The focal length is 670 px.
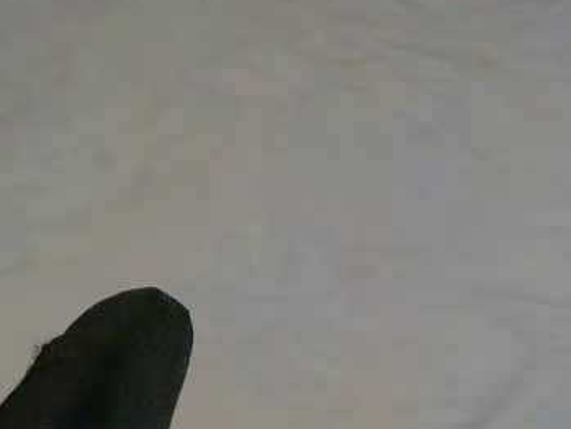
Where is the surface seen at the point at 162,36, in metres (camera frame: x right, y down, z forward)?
(-0.123, -0.177, 0.706)

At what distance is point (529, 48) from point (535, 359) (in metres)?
0.374

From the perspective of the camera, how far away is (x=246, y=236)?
1.342ft

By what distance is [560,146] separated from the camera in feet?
1.501

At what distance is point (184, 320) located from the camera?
103mm

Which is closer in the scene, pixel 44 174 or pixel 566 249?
pixel 566 249

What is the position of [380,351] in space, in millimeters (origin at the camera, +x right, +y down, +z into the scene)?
(46, 68, 322)

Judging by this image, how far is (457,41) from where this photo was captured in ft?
2.044

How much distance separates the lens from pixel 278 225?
1.364 ft

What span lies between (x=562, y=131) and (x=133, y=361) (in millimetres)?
454

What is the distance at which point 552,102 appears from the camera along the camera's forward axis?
1.671ft

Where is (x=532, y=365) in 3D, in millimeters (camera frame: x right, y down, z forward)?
(117, 72, 304)

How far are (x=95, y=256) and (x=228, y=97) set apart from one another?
217mm

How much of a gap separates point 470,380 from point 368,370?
4.8 cm

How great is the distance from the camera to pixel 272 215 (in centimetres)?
42.5

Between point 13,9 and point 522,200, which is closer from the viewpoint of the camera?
point 522,200

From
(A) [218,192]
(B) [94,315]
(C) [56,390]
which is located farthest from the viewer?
(A) [218,192]

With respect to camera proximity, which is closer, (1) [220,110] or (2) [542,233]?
(2) [542,233]

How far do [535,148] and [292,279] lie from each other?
20.9 cm

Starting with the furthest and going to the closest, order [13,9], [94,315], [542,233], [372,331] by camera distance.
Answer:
[13,9], [542,233], [372,331], [94,315]

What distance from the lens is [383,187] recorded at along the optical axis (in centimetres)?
43.9

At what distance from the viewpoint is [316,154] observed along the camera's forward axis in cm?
48.2

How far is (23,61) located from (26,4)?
7.44 inches
